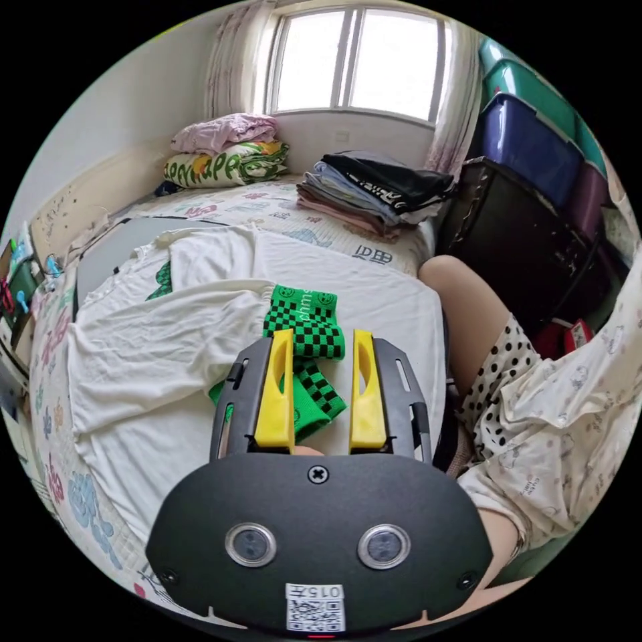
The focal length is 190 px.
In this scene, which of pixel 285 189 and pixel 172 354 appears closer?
pixel 172 354

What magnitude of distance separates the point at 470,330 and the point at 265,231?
0.669 meters

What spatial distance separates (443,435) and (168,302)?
744 mm

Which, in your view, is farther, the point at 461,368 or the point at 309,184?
the point at 309,184

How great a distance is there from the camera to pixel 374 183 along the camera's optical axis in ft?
1.840

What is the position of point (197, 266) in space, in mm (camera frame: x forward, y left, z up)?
(381, 301, 146)

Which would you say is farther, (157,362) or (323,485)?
(157,362)

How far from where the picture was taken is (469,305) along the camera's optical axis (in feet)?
1.332

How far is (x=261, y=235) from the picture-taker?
0.509m

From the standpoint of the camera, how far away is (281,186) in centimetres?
118.1

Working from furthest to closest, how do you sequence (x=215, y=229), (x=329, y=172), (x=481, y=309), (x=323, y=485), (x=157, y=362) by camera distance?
(x=329, y=172)
(x=215, y=229)
(x=481, y=309)
(x=157, y=362)
(x=323, y=485)

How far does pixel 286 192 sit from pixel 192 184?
1123 mm

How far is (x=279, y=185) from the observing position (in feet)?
3.936

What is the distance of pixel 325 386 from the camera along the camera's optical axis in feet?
0.754

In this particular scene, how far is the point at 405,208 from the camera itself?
1.756 feet

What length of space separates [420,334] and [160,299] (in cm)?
53.6

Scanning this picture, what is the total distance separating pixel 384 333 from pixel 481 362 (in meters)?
0.309

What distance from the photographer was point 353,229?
649mm

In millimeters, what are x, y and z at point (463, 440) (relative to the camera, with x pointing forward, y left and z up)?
(387, -397, -319)

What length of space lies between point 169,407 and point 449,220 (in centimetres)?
160.7

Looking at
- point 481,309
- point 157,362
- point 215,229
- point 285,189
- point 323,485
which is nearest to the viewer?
point 323,485

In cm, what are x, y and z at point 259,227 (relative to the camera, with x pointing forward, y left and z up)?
(59.4, 22.6, 35.3)

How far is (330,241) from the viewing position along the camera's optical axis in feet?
1.866
